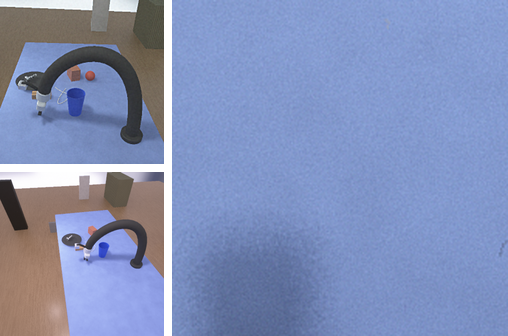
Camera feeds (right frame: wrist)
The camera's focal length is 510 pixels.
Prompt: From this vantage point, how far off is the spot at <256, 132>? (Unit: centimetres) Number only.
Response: 15.9

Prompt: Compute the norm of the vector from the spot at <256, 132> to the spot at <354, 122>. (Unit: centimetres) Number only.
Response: 3.2

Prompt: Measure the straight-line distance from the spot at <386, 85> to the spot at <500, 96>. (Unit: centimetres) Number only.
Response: 4.0

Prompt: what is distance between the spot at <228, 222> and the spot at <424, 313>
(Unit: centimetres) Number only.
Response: 6.9

